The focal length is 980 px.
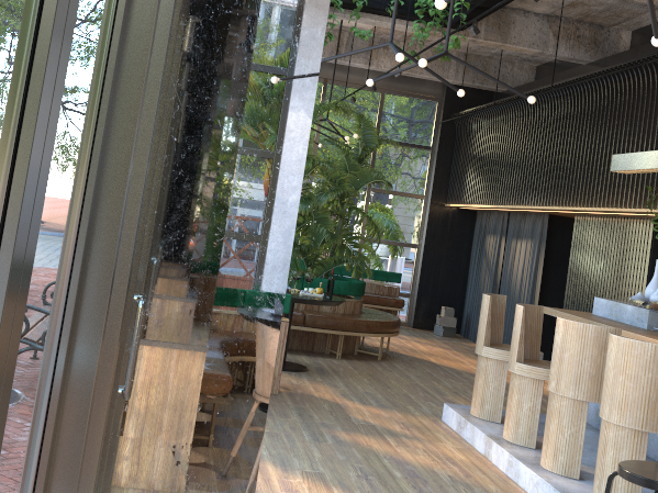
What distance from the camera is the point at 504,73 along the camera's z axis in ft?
50.0

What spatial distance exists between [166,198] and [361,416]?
588cm

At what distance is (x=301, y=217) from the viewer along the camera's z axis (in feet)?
39.6

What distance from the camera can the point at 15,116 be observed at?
2.71 ft

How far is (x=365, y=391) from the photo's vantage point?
30.4 feet

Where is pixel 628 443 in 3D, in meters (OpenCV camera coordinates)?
(1.66, 1.08, 5.46)

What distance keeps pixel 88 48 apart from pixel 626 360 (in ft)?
15.6

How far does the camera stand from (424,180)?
16042 mm

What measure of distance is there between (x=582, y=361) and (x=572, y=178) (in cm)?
503

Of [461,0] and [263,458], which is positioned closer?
[263,458]

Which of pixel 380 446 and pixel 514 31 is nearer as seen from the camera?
pixel 380 446

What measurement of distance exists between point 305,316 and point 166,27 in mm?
8725

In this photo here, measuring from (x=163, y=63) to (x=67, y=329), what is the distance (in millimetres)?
963

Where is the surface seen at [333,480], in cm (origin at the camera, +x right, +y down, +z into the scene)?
(3, 138, 599)

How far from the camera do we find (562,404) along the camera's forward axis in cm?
631

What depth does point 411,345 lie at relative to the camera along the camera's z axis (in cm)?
1350

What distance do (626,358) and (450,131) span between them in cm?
1066

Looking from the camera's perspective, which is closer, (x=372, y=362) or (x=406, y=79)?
(x=372, y=362)

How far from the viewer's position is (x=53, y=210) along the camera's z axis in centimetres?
119

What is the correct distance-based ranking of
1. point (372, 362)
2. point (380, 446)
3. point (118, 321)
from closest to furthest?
point (118, 321) < point (380, 446) < point (372, 362)

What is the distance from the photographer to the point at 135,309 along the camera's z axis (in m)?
2.41

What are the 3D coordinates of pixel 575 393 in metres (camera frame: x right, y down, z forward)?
(1.56, 0.92, 6.23)

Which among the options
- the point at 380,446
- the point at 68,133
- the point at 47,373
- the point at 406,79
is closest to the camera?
the point at 68,133
